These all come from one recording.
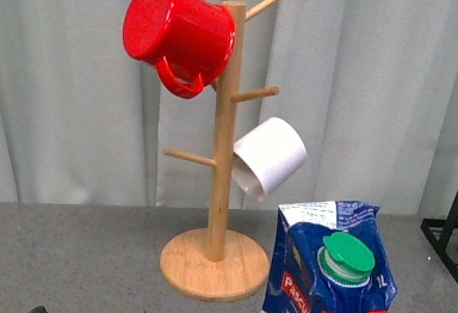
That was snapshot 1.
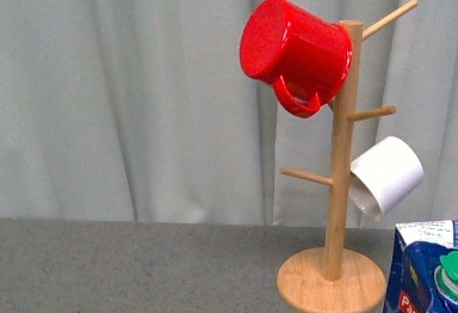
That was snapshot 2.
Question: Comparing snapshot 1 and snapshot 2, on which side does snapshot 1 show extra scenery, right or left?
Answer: Right

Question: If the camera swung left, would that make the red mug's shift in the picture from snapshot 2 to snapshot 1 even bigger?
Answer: No

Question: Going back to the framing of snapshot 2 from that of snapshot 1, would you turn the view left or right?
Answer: Left

